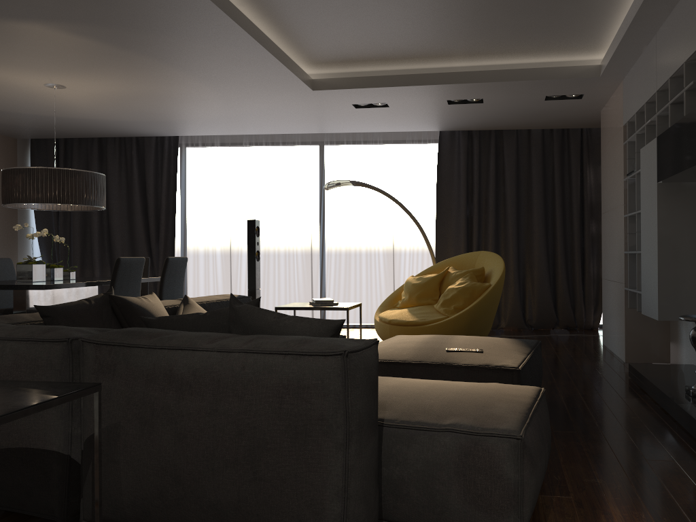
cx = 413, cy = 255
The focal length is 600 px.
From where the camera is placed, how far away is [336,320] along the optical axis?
2.21m

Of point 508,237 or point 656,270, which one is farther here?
point 508,237

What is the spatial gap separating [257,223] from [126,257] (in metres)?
1.06

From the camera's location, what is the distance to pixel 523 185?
24.9 feet

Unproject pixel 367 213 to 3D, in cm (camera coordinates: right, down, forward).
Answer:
(-62, -56, 797)

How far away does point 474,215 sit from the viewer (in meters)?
7.50

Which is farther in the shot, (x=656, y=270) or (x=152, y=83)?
(x=152, y=83)

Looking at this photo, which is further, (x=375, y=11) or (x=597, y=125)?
(x=597, y=125)

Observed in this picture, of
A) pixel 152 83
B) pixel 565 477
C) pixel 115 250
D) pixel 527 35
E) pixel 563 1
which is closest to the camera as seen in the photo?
pixel 565 477

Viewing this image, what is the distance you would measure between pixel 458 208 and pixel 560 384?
349 centimetres

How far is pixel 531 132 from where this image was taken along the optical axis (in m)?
7.43

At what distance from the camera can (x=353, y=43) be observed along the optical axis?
4866mm

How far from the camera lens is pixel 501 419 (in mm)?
2049

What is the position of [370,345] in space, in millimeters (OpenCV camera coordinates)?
(-141, 296, 1956)

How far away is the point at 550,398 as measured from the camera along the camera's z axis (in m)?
3.99

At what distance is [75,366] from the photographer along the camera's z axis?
2.15m

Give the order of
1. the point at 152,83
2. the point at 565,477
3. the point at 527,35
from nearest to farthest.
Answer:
1. the point at 565,477
2. the point at 527,35
3. the point at 152,83

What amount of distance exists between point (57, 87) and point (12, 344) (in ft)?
13.2

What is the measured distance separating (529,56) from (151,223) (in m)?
5.37

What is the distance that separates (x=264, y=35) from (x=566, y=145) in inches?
170

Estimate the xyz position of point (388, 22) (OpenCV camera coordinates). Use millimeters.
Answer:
(-185, -1722, 4419)

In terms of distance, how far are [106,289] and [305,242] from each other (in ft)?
8.79

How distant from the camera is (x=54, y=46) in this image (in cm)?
435
